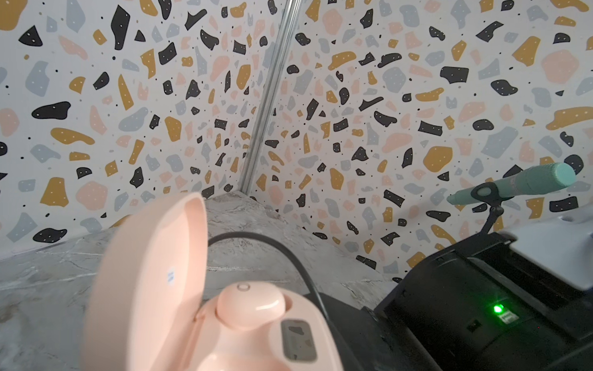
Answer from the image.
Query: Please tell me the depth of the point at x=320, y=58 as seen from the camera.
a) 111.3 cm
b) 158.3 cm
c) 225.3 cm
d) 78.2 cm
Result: d)
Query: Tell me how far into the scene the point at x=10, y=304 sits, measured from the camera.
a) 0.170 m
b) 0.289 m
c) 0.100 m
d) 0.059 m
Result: b)
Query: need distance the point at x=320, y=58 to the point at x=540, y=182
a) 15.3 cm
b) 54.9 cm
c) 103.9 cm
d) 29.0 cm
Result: b)
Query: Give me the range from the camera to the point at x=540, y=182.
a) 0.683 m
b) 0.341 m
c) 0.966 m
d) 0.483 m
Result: d)
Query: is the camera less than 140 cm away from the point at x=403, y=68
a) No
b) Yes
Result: b)
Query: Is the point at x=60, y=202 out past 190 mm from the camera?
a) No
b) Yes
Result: b)
